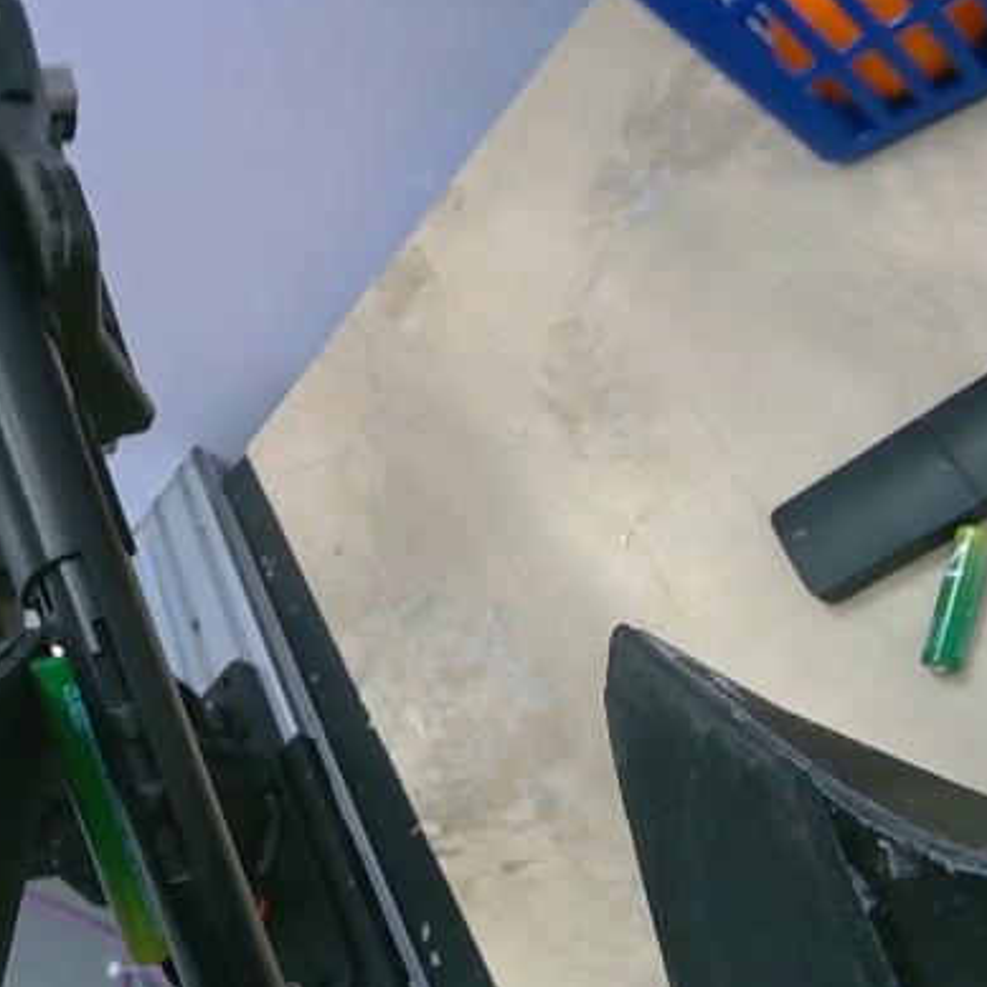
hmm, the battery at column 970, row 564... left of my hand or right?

Right.

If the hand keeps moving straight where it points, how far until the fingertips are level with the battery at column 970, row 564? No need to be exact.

Approximately 94 mm.

